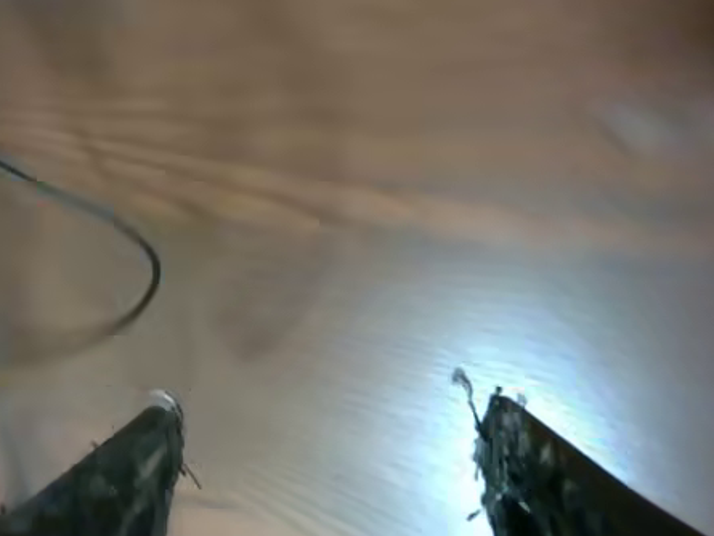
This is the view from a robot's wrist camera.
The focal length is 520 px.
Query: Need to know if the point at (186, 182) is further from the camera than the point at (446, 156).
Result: Yes.
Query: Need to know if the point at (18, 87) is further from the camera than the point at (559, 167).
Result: Yes.
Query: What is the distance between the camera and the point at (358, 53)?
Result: Roughly 21.8 centimetres.
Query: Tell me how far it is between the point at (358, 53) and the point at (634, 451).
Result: Roughly 18.4 centimetres.
